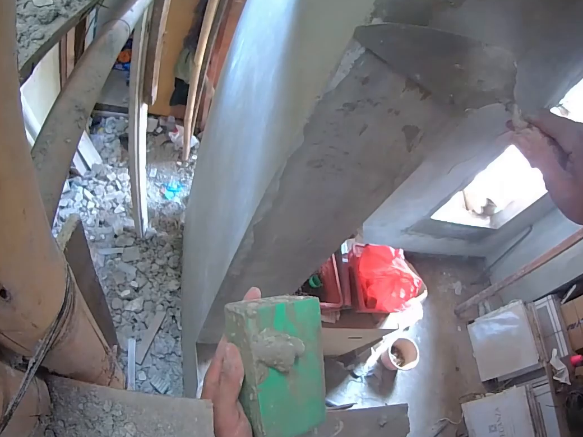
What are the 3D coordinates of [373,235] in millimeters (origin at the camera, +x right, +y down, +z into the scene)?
(553, 115, 2304)

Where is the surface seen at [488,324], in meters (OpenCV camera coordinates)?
(2.176, 1.208, 3.283)

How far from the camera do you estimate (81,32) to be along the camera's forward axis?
182.1 centimetres

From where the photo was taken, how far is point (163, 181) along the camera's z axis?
9.244 ft

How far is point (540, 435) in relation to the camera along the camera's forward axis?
1629mm

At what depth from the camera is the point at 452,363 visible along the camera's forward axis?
2.44 m

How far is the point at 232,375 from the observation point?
252mm

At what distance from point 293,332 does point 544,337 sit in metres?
2.91

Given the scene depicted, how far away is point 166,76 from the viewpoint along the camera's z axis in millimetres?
2601

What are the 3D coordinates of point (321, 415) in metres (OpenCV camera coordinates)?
(0.022, 0.178, 0.276)

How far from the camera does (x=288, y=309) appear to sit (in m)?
0.27

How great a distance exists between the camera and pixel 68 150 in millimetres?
339

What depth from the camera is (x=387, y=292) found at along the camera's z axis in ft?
5.11
